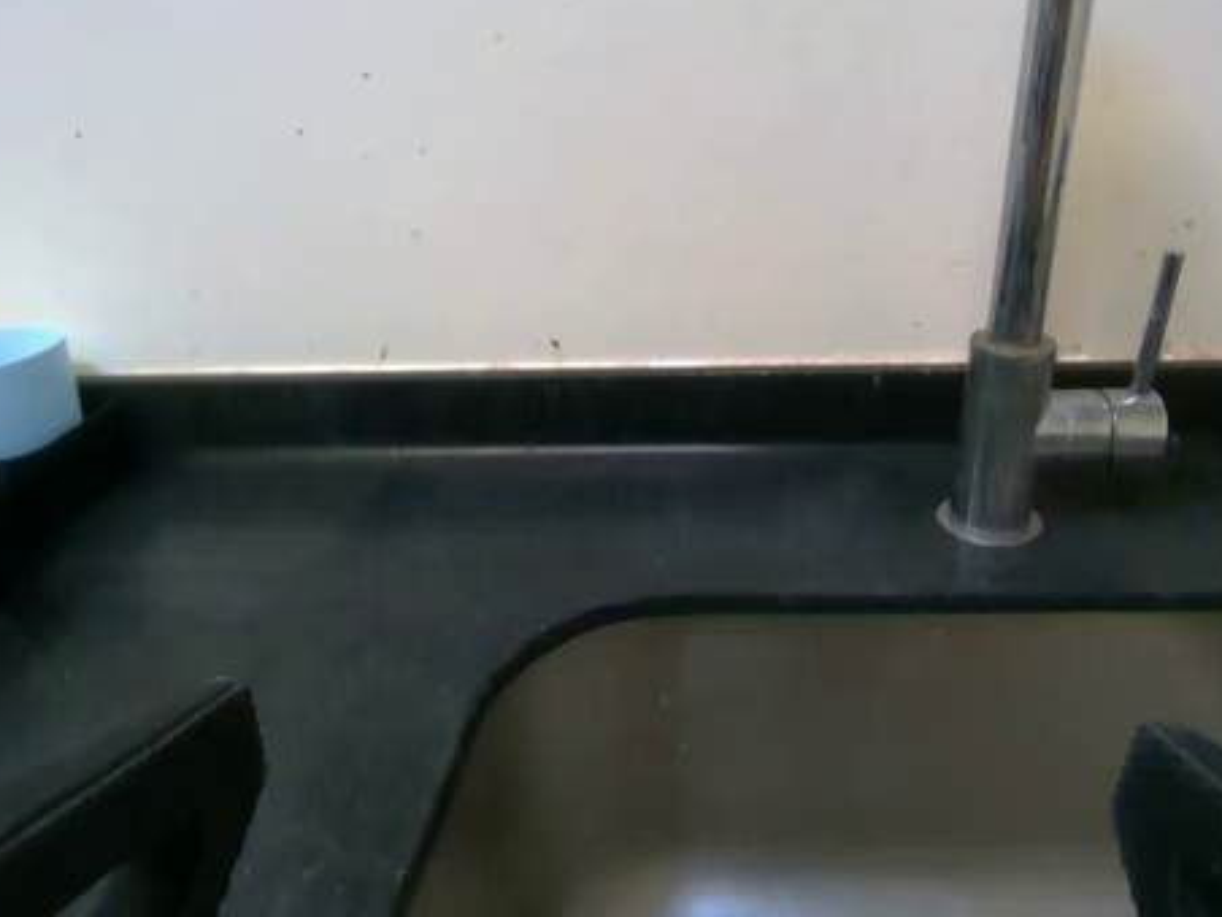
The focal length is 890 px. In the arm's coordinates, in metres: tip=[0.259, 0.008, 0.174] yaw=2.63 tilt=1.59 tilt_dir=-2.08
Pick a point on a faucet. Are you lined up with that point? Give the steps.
Faucet: at (1034, 242)
Going straight down, the gripper lands: below the image
Gap right in the image ≈ 0.135 m
Gap up in the image ≈ 0.293 m
Image right, in the arm's axes = (cos(yaw), sin(yaw)) = (cos(2.63), sin(2.63)) = (-0.872, 0.490)
Image up, in the arm's axes = (-sin(yaw), cos(yaw)) = (-0.490, -0.872)
Move = gap right × image right + gap up × image up = 0.135 × (-0.872, 0.490) + 0.293 × (-0.490, -0.872) = (-0.261, -0.189) m
New position = tip + move = (0.259, 0.008) + (-0.261, -0.189) = (-0.002, -0.181) m
Distance to move = √((-0.261)² + (-0.189)²) = 0.322 m
Lined up (within 0.02 m)? 0.322 ≥ 0.02, so no
